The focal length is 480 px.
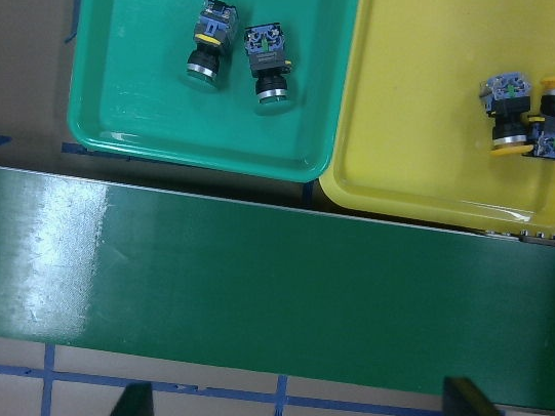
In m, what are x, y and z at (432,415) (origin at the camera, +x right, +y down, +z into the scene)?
(0.164, 0.221, 0.507)

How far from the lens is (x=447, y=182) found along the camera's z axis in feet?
1.613

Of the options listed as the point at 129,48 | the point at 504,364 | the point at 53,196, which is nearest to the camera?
the point at 53,196

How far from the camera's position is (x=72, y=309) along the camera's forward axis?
1.353 ft

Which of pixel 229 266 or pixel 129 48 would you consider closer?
pixel 229 266

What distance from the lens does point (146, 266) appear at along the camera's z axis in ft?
1.357

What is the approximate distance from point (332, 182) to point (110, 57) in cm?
24.9

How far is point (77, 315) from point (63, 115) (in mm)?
199

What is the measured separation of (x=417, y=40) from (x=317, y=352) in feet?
1.037

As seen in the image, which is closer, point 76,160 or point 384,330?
point 384,330

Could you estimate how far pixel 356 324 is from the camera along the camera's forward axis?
1.396 ft

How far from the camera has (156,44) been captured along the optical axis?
0.467 meters

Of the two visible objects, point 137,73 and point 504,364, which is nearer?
point 504,364

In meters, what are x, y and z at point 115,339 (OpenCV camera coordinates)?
(-0.144, 0.117, 0.416)

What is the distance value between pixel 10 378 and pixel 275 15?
1.508 ft

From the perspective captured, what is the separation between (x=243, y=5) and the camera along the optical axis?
0.470 meters

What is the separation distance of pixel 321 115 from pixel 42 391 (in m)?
0.404

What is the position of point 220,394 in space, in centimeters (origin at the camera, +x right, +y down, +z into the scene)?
(-6.0, 19.6, 49.4)

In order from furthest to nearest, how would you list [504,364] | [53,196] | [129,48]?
[129,48] > [504,364] > [53,196]

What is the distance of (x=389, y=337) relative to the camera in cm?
42.8

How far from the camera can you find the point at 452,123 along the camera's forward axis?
0.488 metres

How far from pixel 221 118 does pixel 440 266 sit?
0.250m

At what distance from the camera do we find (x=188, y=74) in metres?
0.436
